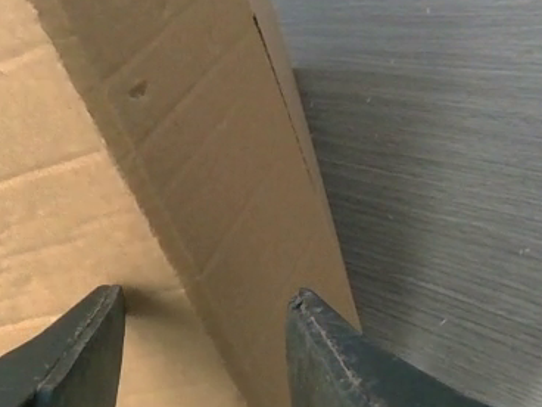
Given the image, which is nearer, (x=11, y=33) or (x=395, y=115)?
(x=11, y=33)

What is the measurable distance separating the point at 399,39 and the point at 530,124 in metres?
0.108

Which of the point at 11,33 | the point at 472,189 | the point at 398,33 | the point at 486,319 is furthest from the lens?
the point at 398,33

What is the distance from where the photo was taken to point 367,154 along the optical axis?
0.374 metres

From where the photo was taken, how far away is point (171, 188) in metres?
0.143

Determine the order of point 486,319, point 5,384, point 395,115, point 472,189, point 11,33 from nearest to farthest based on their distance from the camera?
1. point 5,384
2. point 11,33
3. point 486,319
4. point 472,189
5. point 395,115

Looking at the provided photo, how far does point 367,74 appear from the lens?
40.0 centimetres

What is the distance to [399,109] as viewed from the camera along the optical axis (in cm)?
37.3

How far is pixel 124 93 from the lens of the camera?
132mm

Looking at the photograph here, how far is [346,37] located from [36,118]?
12.89 inches

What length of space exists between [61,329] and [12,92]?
0.049m

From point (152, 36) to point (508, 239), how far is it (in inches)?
8.44

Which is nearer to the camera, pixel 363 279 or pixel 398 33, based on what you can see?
pixel 363 279

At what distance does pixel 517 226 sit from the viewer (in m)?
0.302

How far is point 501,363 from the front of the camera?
28.0 cm

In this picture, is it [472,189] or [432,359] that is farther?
[472,189]

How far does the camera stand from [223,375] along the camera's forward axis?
159 mm

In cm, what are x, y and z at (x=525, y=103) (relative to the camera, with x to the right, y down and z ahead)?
(12.4, -4.9, 32.7)

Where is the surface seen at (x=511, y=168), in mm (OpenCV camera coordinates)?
(114, -16, 316)

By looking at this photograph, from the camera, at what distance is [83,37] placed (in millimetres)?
122

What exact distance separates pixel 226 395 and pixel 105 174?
0.069 meters

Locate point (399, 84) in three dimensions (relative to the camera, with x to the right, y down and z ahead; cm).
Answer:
(7.4, -6.9, 38.0)
